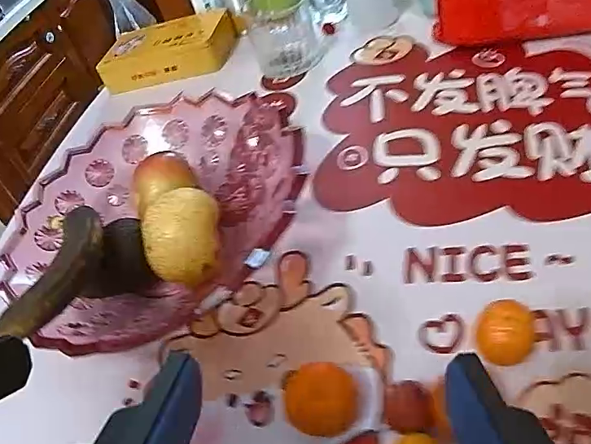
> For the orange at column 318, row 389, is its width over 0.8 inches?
yes
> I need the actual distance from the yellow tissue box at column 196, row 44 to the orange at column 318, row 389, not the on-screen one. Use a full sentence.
distance from the yellow tissue box at column 196, row 44 to the orange at column 318, row 389 is roughly 19 inches
